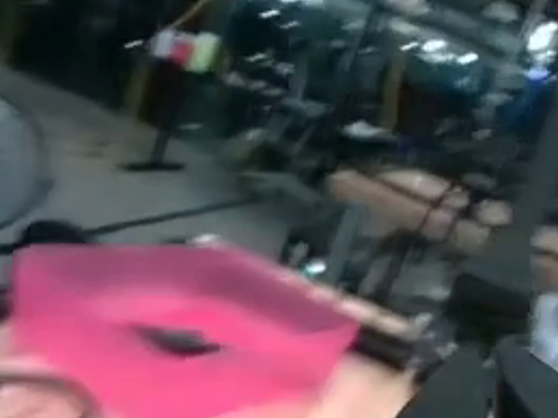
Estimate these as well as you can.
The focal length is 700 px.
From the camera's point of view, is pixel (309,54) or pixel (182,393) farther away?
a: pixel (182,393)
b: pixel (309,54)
b: pixel (309,54)
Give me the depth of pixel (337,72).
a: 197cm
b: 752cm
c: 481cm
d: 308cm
c: 481cm
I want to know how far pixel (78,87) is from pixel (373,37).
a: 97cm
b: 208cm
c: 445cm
b: 208cm
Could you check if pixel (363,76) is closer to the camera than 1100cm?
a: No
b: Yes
b: Yes
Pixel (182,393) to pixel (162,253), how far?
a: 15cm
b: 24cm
b: 24cm
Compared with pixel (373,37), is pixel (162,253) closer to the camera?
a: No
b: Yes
b: Yes
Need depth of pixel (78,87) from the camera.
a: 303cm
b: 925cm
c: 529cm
c: 529cm
